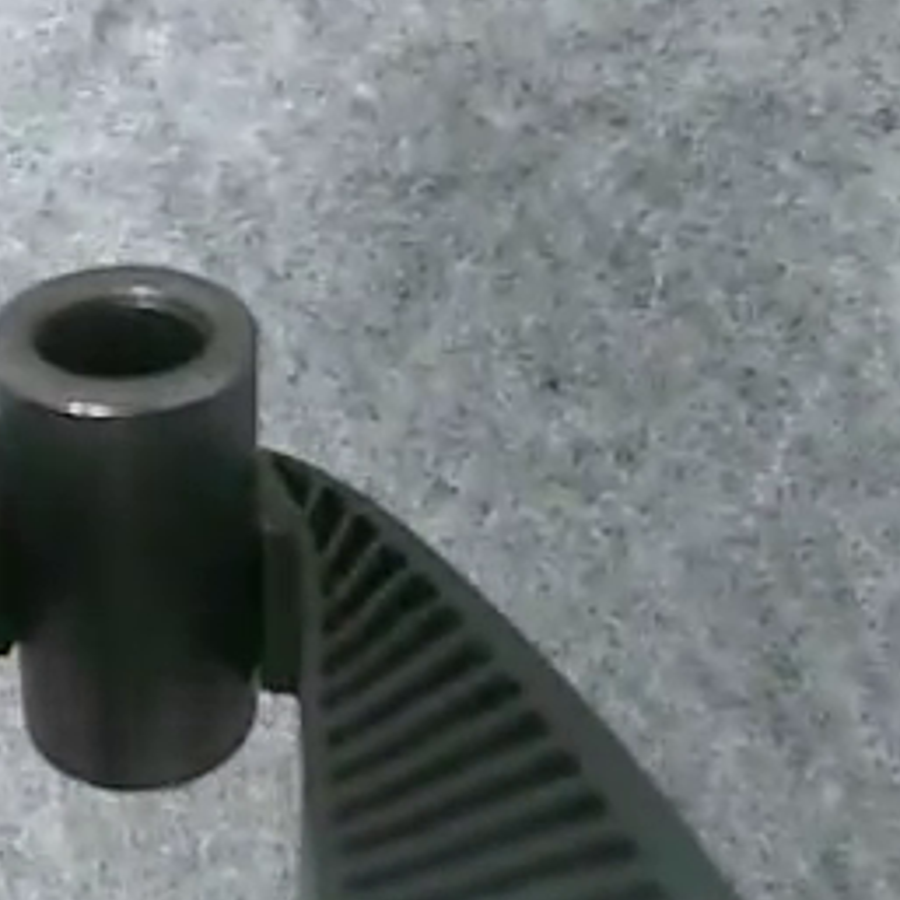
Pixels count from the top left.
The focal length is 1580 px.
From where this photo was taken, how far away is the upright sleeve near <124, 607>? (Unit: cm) 12.0 cm.
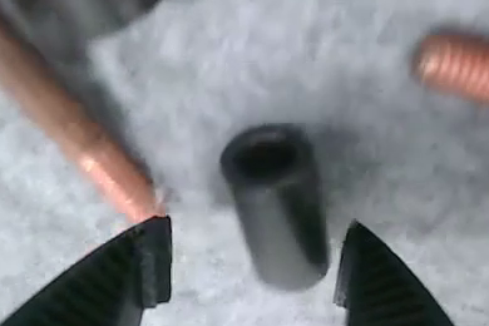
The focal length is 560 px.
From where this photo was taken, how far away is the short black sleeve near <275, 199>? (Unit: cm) 10.3 cm.
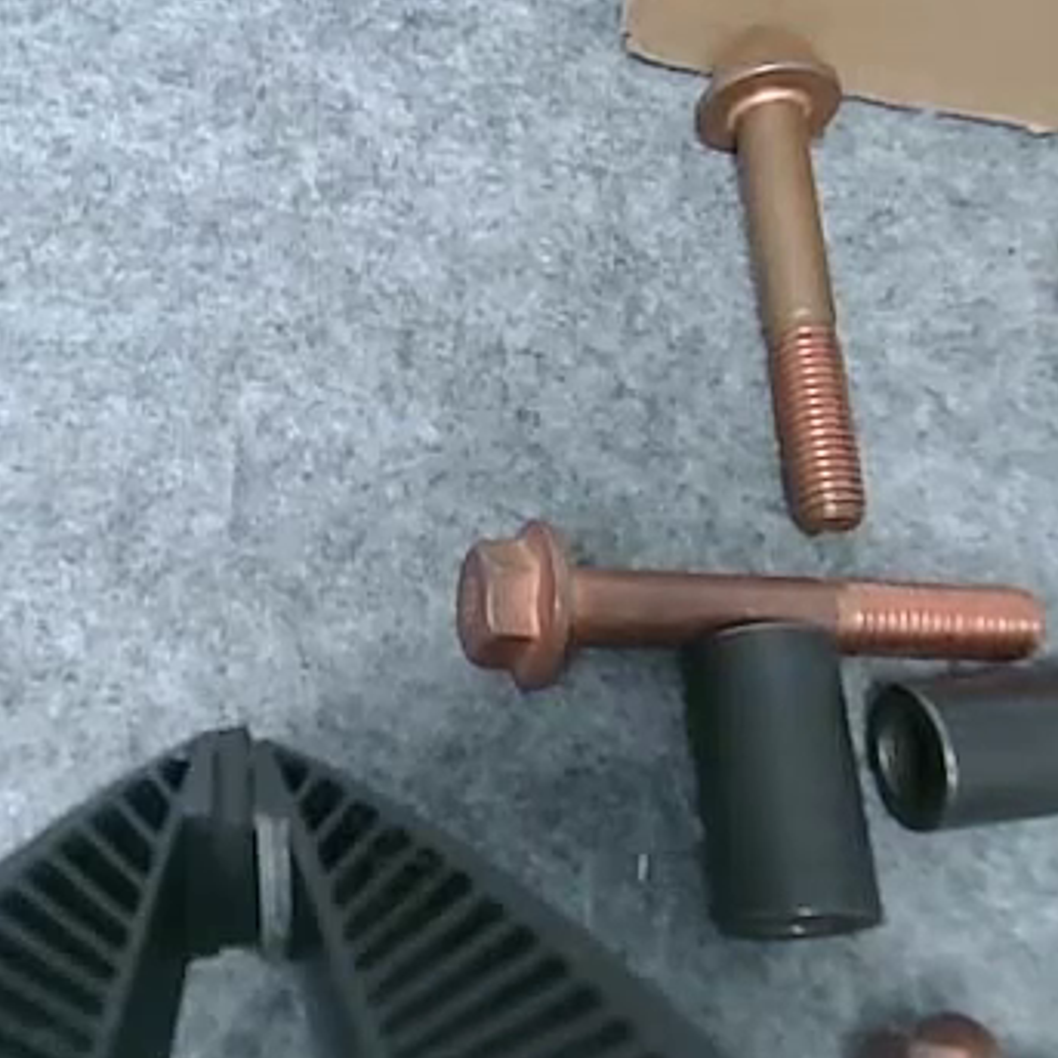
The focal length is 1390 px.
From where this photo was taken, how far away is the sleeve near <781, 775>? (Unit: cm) 15.8 cm.
